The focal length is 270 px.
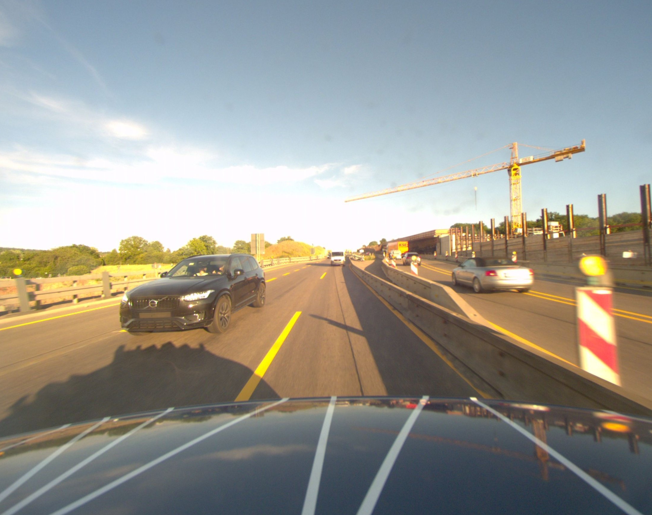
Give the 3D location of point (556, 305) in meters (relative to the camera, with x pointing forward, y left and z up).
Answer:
(7.96, -6.94, -1.45)

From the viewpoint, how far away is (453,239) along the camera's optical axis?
5304 cm

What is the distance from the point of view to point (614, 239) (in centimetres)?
2108

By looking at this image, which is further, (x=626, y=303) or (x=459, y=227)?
(x=459, y=227)

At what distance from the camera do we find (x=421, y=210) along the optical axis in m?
11.2

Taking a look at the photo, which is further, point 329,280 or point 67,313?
point 329,280

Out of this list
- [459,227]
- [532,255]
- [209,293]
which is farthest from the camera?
[459,227]

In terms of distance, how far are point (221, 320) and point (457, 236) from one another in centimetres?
5066

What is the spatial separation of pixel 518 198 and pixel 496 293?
82164 millimetres

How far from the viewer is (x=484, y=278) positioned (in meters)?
9.25

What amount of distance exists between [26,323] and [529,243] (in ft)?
129

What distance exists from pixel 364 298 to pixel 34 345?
9.09 metres

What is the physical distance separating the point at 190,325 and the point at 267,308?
4296 millimetres

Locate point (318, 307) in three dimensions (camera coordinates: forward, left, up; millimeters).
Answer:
(9251, 246, -1692)

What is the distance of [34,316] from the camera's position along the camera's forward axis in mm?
8893

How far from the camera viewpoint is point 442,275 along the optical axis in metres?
19.5

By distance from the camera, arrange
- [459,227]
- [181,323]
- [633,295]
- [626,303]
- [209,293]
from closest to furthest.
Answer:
[181,323]
[209,293]
[626,303]
[633,295]
[459,227]

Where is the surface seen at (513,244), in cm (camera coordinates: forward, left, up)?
(3335, -2344, 166)

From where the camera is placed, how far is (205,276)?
7837 millimetres

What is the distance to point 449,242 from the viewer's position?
53.6 metres

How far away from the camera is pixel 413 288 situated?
9.30m

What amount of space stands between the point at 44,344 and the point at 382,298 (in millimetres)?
8970

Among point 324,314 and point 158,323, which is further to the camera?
point 324,314
